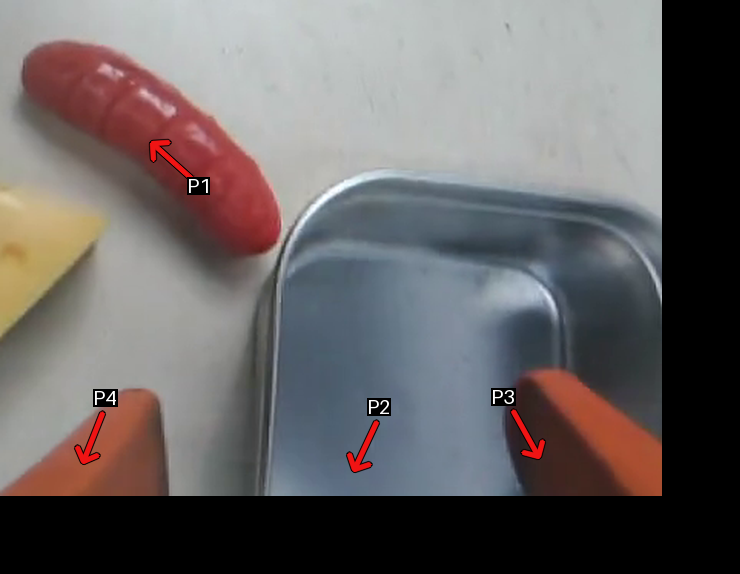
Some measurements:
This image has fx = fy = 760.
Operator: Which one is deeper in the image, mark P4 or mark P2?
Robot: Mark P2 sits farther back.
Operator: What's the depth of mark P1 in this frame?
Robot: Depth: 23.4 cm.
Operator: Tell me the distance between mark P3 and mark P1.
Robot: My estimate is 16.1 cm.
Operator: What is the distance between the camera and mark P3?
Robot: Mark P3 sits about 11.3 cm away.
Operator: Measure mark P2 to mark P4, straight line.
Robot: About 18.1 cm.
